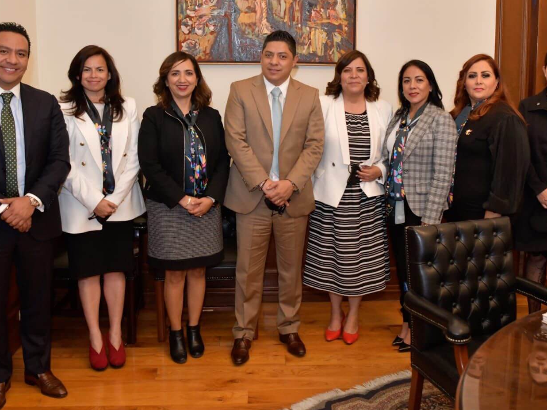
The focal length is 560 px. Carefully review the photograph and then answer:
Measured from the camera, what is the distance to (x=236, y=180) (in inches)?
116

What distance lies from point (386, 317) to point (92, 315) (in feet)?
6.12

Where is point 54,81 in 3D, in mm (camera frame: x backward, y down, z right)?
(-3714, -837, -1480)

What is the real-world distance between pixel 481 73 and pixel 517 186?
63cm

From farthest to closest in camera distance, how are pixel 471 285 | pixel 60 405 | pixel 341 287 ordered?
pixel 341 287
pixel 60 405
pixel 471 285

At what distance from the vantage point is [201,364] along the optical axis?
2.99m

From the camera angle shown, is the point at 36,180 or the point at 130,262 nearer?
the point at 36,180

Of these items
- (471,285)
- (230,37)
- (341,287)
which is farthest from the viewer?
(230,37)

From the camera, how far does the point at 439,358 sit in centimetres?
200

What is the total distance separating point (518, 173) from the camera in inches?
110

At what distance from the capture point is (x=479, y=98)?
298 cm

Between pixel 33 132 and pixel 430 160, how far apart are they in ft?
6.38

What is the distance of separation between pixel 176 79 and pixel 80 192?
73cm

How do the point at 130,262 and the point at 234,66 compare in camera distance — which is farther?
the point at 234,66

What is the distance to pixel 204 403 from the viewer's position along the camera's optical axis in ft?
8.50

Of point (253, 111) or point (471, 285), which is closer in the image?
point (471, 285)

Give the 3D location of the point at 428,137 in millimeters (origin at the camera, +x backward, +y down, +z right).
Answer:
(-2902, -353, 806)

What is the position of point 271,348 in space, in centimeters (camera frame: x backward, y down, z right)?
(-319, 82, -1)

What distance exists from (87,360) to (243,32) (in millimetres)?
2298

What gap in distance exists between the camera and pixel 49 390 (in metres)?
2.63

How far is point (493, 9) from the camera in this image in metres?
3.99

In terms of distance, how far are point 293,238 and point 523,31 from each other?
8.11ft

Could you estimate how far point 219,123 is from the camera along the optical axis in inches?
117
